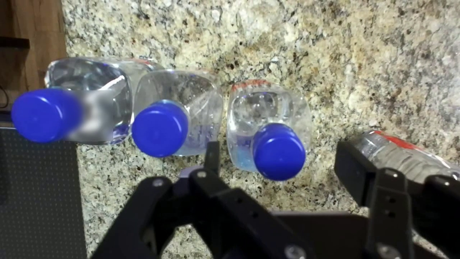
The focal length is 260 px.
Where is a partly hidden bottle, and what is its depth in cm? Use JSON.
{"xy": [79, 110], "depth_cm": 15.5}
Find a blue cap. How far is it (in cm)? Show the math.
Pixel: (278, 150)
Edges: (256, 167), (298, 137)
Span in pixels = sqrt((298 - 256)**2 + (167 - 137)**2) = 52 px
True span ~ 2.9 cm
Distance from the camera = focal length * true span / span in pixels = 260 * 2.9 / 52 = 14.5 cm
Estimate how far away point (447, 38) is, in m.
0.30
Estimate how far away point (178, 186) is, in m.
0.12
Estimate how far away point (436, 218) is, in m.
0.11
